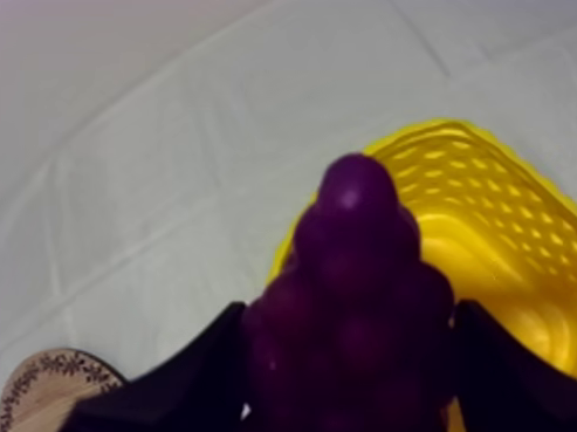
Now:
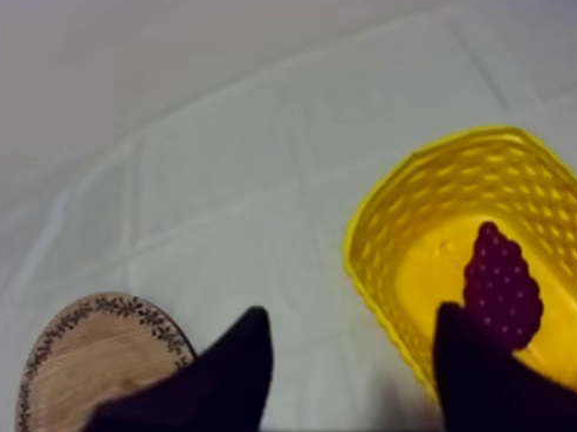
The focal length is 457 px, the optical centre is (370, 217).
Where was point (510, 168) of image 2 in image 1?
[455, 161]
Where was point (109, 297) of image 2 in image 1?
[52, 356]
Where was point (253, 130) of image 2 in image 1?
[162, 140]
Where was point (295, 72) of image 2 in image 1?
[199, 62]
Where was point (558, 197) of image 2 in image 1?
[518, 193]
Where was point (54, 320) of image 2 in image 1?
[7, 385]
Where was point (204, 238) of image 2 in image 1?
[131, 275]
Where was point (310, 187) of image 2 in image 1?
[232, 201]
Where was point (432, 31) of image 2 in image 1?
out of view
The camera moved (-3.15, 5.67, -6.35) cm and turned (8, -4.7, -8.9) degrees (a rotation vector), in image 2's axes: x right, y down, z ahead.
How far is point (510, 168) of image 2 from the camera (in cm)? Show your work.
Match in image 1: (455, 161)
Lens distortion: too large to triangulate
Depth ≈ 36.9 cm
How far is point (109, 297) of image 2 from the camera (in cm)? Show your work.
Match in image 1: (52, 356)
Lens distortion: too large to triangulate
Depth ≈ 44.8 cm
